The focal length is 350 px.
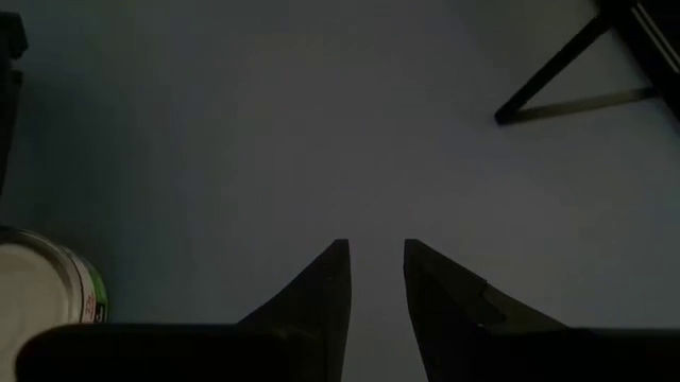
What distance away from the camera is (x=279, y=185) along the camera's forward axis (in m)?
0.226

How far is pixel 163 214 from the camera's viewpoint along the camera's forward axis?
20.4cm

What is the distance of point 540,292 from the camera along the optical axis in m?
0.232

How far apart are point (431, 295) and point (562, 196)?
0.243 meters

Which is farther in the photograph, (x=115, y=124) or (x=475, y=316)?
(x=115, y=124)

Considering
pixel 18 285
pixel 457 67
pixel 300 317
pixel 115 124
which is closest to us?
pixel 300 317

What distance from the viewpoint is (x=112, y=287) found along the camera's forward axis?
0.184 metres

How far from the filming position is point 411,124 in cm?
26.6

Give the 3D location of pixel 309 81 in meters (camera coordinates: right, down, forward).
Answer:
(-0.026, -0.085, 0.263)

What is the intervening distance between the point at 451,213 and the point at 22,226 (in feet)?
0.842

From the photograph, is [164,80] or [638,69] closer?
[164,80]

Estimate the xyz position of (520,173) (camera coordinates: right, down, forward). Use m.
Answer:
(0.137, -0.015, 0.268)

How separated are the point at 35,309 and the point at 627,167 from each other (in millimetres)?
409

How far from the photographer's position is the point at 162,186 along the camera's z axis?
21.0 cm

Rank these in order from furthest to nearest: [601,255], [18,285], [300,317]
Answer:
[601,255], [18,285], [300,317]

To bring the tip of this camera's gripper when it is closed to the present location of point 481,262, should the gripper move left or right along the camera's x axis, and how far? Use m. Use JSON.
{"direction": "right", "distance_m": 0.083}

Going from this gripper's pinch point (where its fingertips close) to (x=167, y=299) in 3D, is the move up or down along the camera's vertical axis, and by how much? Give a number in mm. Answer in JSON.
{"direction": "down", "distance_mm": 39}

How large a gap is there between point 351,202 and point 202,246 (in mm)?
96

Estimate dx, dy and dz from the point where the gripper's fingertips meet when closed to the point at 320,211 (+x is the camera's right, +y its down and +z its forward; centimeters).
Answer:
(-2.6, -0.7, 11.5)

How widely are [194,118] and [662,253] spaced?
1.187 ft

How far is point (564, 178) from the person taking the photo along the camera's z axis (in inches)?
10.81

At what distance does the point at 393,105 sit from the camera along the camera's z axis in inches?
10.62

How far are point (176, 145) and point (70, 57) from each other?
99 mm

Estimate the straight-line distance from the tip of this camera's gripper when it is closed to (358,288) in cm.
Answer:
10.8

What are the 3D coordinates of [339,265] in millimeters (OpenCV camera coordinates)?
(-1, 17, 83)

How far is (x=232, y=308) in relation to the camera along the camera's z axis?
0.630ft
